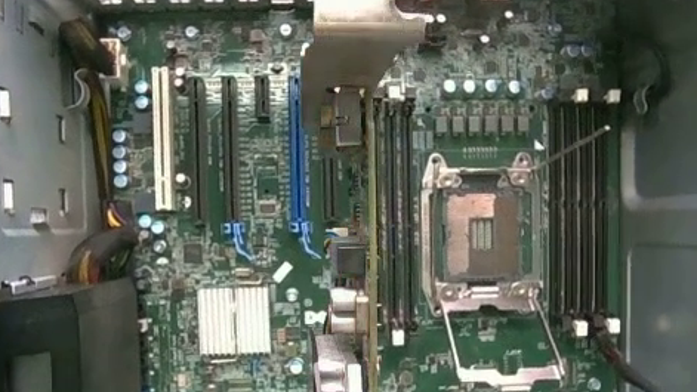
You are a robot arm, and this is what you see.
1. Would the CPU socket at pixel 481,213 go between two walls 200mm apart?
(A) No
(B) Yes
(B)
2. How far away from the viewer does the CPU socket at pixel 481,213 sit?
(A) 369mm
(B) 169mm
(A)
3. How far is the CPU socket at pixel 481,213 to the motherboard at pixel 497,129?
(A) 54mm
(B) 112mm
(A)
